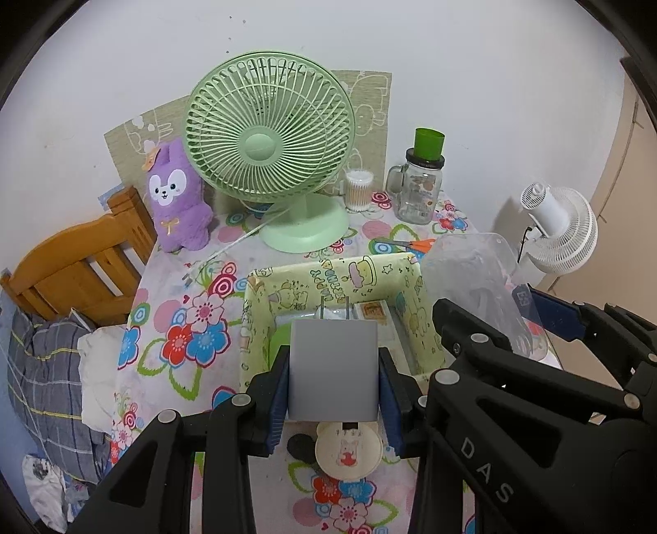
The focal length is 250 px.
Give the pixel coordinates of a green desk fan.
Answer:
(269, 152)

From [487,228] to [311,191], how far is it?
693 millimetres

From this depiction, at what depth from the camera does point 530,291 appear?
0.381 ft

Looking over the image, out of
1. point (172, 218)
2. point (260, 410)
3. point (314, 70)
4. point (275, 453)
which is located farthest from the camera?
point (172, 218)

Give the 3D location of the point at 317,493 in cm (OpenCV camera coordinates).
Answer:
(-1.5, 22.7, 20.9)

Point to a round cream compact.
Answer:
[349, 450]

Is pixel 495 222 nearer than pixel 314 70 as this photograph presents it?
No

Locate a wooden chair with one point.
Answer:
(78,271)

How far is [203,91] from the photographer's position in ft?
0.62

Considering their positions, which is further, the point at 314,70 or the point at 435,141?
the point at 435,141

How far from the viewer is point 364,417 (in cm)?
9.0

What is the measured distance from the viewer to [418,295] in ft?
0.89

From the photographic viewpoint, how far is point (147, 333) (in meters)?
0.34

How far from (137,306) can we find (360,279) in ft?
1.34

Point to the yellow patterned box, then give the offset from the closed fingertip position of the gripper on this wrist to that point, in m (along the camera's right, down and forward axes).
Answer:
(341,273), offset (0.012, -0.050, 0.165)

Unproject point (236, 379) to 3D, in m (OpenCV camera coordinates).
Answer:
(-0.124, 0.120, 0.296)

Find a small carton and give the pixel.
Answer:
[372, 310]

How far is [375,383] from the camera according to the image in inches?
3.78

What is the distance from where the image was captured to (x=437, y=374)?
0.06 metres

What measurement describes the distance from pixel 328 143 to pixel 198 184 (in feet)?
0.92

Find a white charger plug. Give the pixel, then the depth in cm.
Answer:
(334,370), 9.8 cm

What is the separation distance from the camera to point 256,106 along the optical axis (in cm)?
20.4

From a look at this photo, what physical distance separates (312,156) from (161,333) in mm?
349
